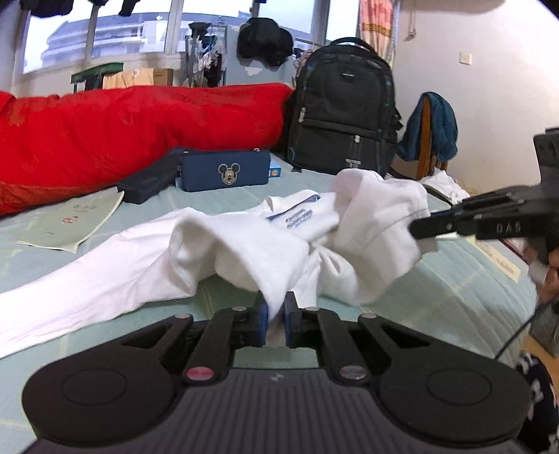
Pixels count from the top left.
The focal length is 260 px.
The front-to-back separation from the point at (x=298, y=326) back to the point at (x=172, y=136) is 48 cm.
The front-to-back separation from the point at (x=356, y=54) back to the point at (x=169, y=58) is 120 cm.
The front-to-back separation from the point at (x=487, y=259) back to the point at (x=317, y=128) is 29 cm.
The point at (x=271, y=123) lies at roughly 75 cm from the camera.
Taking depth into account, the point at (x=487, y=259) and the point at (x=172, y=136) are 78 cm apart.
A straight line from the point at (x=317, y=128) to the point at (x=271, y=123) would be 15 cm long.
